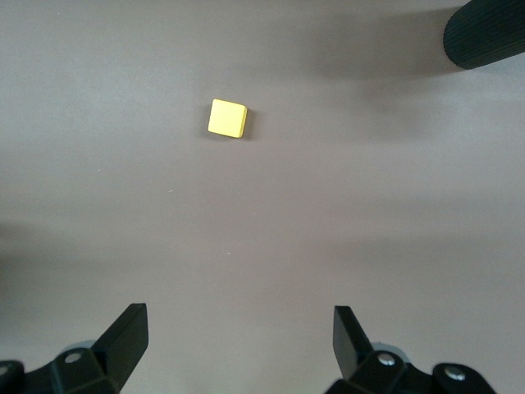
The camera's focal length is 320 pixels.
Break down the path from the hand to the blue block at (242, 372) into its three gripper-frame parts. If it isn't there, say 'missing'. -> missing
Distance from the end of the fingers to the block, please. If it isn't there, say 'missing'. -> 375mm
